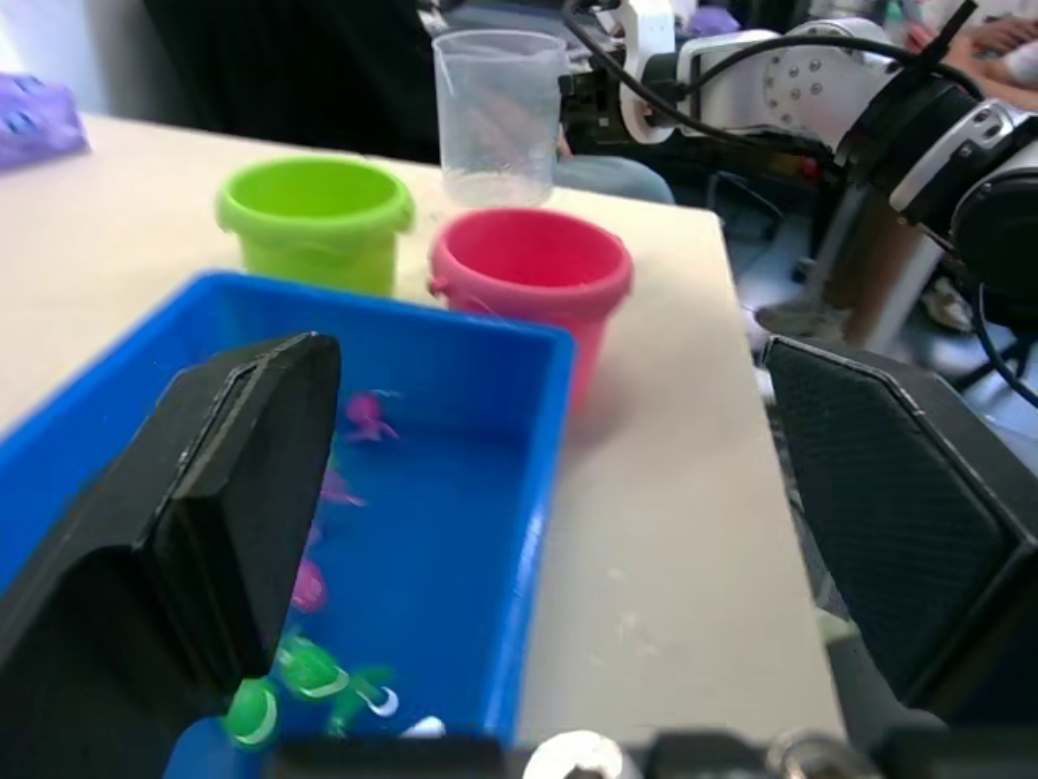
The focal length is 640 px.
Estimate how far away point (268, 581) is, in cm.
6.8
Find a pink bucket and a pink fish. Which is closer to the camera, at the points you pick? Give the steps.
Pink bucket: pixel (521, 263), depth ≈ 40.4 cm
Pink fish: pixel (362, 409), depth ≈ 33.5 cm
Comparison: 33.5 < 40.4
Closer to the camera: pink fish
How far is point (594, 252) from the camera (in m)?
0.376
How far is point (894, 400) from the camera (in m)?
0.070
